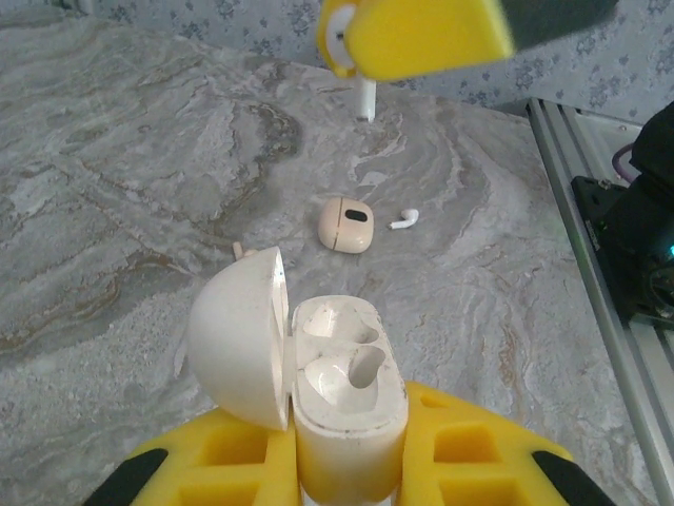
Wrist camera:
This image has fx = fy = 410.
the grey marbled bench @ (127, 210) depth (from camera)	33.1 centimetres
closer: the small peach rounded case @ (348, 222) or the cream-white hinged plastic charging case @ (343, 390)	the cream-white hinged plastic charging case
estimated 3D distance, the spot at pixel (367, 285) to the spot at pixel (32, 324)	22.4 centimetres
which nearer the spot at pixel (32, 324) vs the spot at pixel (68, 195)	the spot at pixel (32, 324)
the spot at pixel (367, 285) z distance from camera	32.1 centimetres
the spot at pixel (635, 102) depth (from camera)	58.9 centimetres
